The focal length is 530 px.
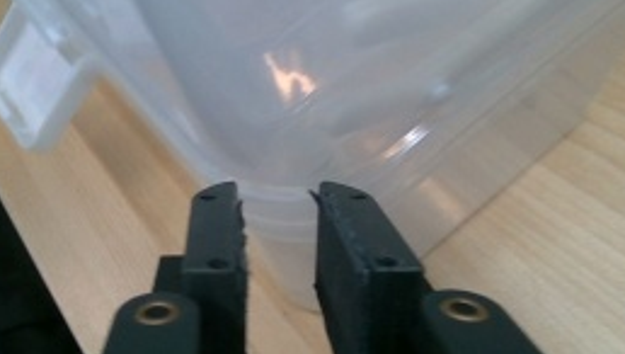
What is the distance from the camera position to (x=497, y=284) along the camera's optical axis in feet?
0.740

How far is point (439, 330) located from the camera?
6.8 cm

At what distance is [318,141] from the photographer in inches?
4.76

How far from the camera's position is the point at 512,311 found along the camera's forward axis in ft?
0.721

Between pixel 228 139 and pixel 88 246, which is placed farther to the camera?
pixel 88 246

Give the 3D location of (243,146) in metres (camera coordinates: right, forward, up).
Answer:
(-0.015, 0.111, 0.006)

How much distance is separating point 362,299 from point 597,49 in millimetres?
171

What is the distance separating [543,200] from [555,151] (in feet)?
0.087

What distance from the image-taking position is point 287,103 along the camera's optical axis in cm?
11.5

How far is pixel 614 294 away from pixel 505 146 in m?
0.072

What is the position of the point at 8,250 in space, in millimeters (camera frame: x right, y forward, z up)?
(-181, 290, -44)

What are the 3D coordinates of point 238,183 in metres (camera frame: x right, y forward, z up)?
(-0.018, 0.129, -0.002)

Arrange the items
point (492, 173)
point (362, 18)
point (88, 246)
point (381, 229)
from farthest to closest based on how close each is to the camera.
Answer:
point (88, 246), point (492, 173), point (362, 18), point (381, 229)

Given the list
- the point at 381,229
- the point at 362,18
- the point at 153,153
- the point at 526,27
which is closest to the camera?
the point at 381,229

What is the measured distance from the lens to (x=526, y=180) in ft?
0.815

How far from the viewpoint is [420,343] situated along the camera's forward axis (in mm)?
73

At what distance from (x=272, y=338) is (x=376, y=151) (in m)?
0.121

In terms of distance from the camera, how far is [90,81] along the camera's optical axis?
20.1 cm

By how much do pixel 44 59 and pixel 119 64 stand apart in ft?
0.249

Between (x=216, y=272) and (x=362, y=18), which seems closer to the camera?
(x=216, y=272)

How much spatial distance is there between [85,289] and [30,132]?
81mm

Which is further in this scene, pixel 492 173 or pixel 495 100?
pixel 492 173

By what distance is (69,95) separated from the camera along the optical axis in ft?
0.657
